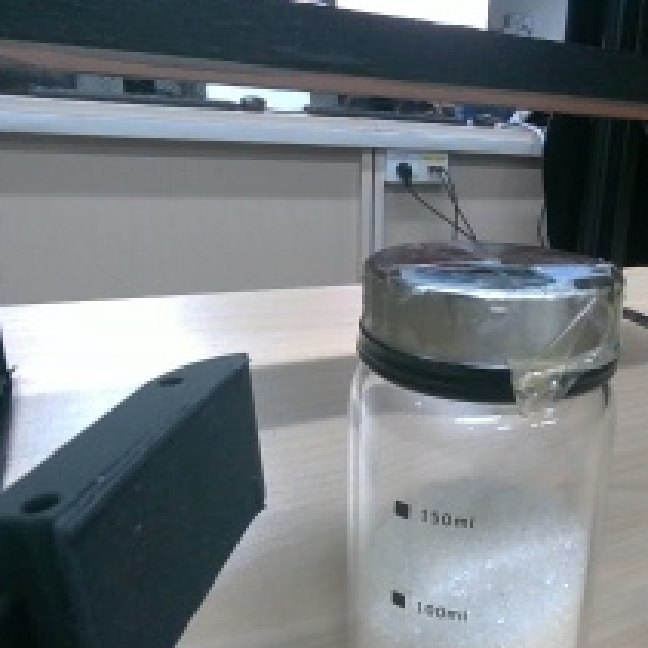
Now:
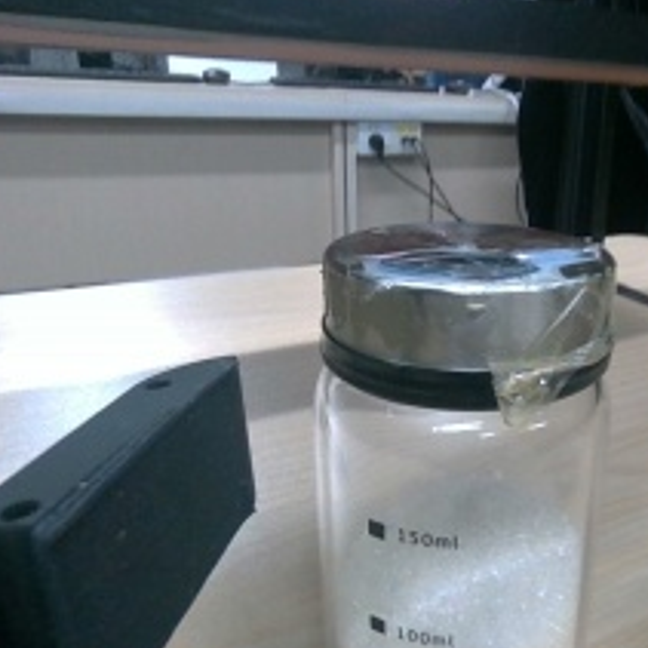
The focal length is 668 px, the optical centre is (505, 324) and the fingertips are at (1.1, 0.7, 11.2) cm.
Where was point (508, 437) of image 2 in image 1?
[522, 430]
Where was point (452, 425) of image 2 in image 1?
[473, 416]
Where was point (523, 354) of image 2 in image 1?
[538, 354]
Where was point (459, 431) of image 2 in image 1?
[479, 423]
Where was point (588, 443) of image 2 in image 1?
[595, 445]
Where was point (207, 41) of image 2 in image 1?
[263, 75]
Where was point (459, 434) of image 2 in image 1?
[478, 426]
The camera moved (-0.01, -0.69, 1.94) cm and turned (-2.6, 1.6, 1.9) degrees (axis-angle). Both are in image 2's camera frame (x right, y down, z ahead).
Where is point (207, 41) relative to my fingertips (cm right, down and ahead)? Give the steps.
Match in image 1: (263, 75)
Lens distortion: small
With the camera's turn undone = (263, 75) rotated by (2.6, -1.6, -1.9) degrees = (228, 46)
Shift in x = 228 - 207 = 21 px
Pixels from centre = 228 - 505 = -277 px
Depth = (focal length * move right - pixels from centre * move ahead) / shift = (668 * (-0.01) - (-277) * 1.94) / 21 = (-6.68 - (-537.38)) / 21 = 530.7 / 21 = 25.3 cm
Right of the camera ~ -11.4 cm
Down from the camera ~ -10.8 cm
From the fingertips = (right, down, depth) - fingertips = (-11.4, -10.8, 25.3) - (1.1, 0.7, 11.2) = (-12.5, -11.5, 14.1) cm
Between the fingers? no
